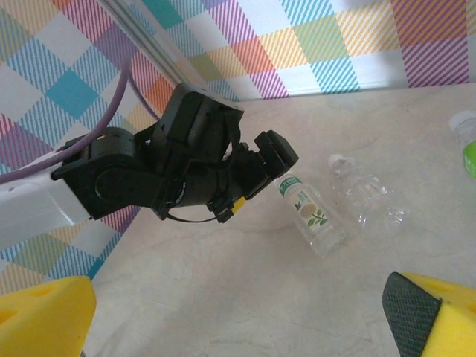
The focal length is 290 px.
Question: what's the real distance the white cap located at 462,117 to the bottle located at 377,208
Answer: ~6.4 inches.

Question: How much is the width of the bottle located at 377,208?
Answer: ~2.7 inches.

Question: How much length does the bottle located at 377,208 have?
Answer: ~5.8 inches.

